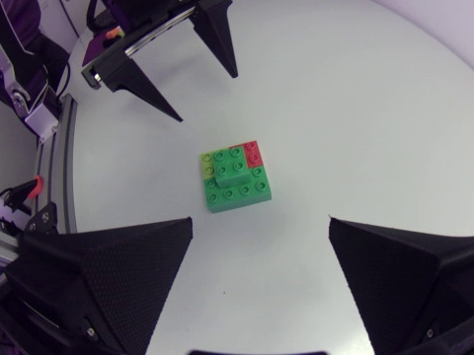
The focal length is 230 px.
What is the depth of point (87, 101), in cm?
35.2
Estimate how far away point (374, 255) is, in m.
0.071
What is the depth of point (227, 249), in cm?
20.6
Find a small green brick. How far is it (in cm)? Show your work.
Position in the image: (231, 173)
Edge pixels: (225, 149), (234, 185)
Apparent size = √((234 - 225)² + (185 - 149)²) = 37 px
Physical size ≈ 3.5 cm
Distance from the camera = focal length · physical size / apparent size = 230 · 3.5 / 37 = 21.8 cm
